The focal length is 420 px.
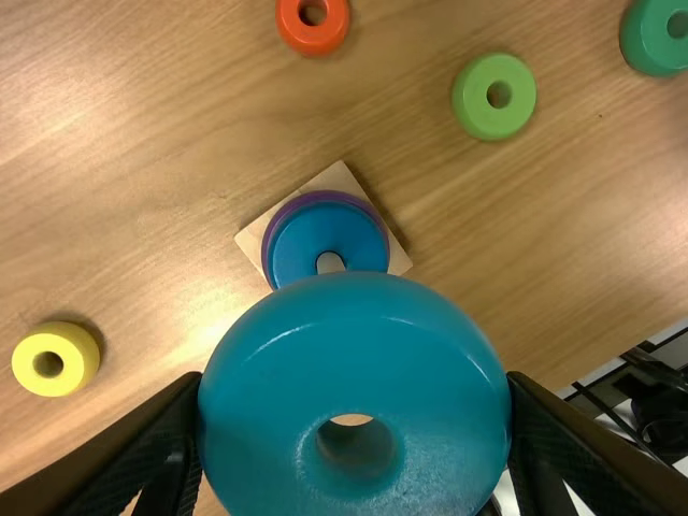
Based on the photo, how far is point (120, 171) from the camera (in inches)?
10.44

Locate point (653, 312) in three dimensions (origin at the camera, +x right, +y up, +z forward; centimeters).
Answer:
(23.9, -4.4, 32.6)

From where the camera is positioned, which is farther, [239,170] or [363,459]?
[239,170]

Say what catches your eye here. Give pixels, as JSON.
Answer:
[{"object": "yellow ring", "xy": [68, 344]}, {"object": "light blue ring", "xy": [274, 431]}, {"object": "dark blue ring", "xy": [306, 238]}, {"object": "peg", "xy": [331, 263]}, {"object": "purple ring", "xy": [271, 229]}, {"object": "orange ring", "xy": [330, 37]}]

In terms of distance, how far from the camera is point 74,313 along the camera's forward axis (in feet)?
0.91

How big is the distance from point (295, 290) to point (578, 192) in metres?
0.29

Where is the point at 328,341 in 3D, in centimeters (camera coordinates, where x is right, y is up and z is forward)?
(-0.3, -1.4, 7.0)

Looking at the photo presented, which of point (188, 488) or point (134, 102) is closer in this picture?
point (188, 488)

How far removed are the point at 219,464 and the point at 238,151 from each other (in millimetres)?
228

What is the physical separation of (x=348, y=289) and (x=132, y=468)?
4.2 centimetres

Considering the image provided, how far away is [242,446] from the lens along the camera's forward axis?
0.242ft

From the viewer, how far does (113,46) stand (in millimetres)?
252

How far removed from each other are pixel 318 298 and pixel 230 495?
0.130 ft

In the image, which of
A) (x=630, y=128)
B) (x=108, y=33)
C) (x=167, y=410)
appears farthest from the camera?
(x=630, y=128)

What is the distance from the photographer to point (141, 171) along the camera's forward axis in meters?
0.27

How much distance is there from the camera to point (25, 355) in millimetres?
260

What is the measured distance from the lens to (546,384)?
32.7cm

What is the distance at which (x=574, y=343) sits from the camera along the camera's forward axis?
323 mm
